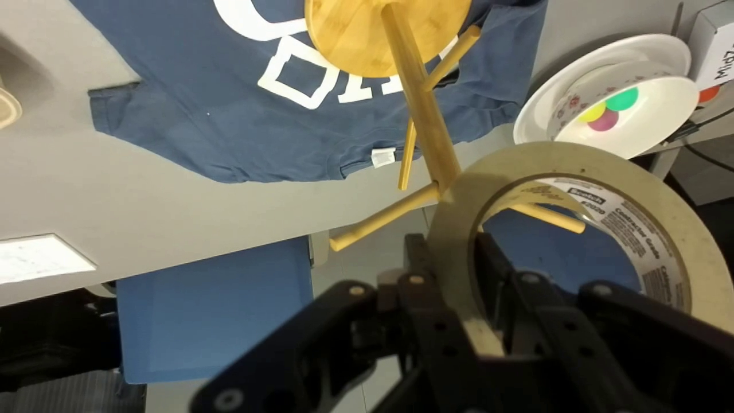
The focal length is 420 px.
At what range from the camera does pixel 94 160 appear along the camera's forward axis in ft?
1.79

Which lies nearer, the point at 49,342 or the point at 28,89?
the point at 28,89

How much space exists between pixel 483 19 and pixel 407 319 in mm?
407

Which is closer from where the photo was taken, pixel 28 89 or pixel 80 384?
pixel 28 89

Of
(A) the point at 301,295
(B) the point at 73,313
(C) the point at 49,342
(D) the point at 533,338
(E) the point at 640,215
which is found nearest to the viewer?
(D) the point at 533,338

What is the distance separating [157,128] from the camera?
0.51 metres

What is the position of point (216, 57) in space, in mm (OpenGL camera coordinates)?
(-159, 158, -441)

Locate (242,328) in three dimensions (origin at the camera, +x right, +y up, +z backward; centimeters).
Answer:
(-30.7, -29.5, -102.3)

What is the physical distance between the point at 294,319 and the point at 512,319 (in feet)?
0.21

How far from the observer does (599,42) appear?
51.1 cm

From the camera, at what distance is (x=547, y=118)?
578 millimetres

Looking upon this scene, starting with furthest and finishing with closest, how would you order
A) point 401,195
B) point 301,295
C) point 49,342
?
point 49,342, point 301,295, point 401,195

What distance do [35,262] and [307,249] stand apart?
56.0cm

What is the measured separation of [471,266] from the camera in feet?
0.51

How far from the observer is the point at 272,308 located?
3.416 feet

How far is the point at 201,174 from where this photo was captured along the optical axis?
0.60 m

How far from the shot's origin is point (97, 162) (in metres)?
0.55

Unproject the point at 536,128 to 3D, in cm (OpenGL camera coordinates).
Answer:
(23.6, 11.1, -59.1)

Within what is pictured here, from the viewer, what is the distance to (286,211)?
743 mm

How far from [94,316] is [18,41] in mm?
2273

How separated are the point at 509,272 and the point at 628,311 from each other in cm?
3.3

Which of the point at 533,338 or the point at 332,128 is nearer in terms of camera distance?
the point at 533,338

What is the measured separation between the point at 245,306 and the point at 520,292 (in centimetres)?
100.8
